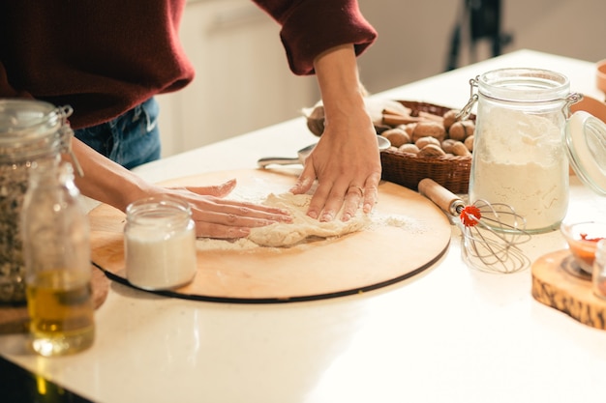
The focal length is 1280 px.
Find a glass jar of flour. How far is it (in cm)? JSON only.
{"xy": [522, 144], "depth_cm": 160.0}
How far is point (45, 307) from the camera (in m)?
1.329
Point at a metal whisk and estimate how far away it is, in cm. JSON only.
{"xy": [484, 230], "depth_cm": 165.6}
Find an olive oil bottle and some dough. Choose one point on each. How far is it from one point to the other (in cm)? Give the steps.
Olive oil bottle: pixel (56, 262), depth: about 133.3 cm
Dough: pixel (302, 223), depth: about 161.2 cm
Gap in the image plane: about 25.8 cm
Depth gap = 161.2 - 133.3 = 27.9 cm
Distance = sqrt(gap in the image plane^2 + depth gap^2) = sqrt(25.8^2 + 27.9^2) = 38.0 cm
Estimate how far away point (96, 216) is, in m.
1.659
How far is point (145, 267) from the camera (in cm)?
145.1
